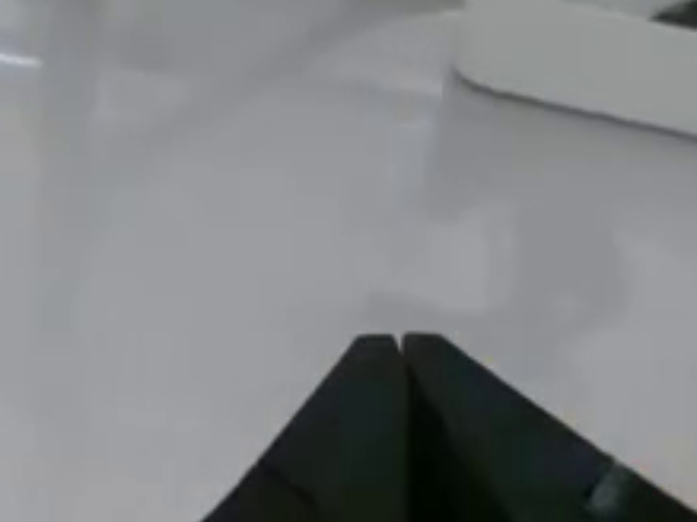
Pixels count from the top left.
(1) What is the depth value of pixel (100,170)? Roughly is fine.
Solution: ~0.43 metres
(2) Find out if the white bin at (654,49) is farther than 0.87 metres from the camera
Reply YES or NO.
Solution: NO
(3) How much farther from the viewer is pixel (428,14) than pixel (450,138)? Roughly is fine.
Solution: ~0.12 metres
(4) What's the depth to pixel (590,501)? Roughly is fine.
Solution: ~0.07 metres
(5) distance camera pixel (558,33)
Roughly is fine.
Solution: ~0.51 metres
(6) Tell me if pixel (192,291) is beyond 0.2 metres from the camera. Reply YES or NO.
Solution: YES
